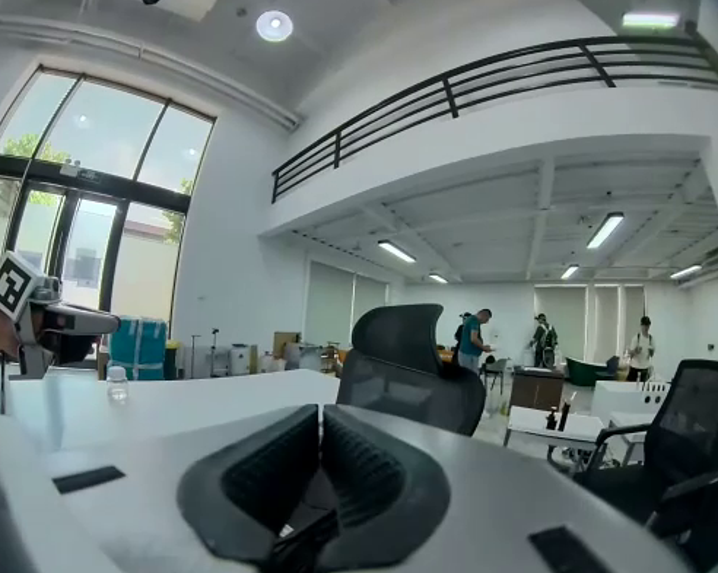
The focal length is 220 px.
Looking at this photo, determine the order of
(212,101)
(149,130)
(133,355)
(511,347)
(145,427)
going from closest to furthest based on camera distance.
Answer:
(145,427) → (133,355) → (149,130) → (212,101) → (511,347)

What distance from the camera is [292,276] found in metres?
4.029

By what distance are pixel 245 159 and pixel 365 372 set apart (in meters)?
4.072

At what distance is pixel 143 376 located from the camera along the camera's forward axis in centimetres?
141.2

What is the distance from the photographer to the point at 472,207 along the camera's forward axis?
2.751 meters

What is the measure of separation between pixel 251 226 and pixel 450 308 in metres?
5.244

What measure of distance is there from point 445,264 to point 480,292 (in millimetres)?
1571

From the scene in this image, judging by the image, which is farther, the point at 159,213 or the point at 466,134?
the point at 159,213

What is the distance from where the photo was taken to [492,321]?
5.563 meters

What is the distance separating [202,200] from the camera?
2735 millimetres

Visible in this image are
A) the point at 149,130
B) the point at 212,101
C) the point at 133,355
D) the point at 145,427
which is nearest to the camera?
the point at 145,427

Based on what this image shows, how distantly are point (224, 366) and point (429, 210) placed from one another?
369.7 cm

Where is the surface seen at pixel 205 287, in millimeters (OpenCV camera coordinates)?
(-2277, 11, 2793)

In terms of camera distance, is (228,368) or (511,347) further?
(511,347)

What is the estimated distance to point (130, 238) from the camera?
208.5cm

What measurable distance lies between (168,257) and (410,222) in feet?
12.223

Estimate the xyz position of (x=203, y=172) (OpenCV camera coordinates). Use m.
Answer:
(-2.375, -1.835, 2.721)

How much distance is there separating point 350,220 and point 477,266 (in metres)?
3.482

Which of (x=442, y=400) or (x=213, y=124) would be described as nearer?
(x=442, y=400)

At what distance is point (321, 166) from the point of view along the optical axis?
2.795m

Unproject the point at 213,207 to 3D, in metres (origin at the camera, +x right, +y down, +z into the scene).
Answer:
(-2.221, -1.260, 2.873)

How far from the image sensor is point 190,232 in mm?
2629

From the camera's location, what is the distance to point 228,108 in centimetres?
290.1
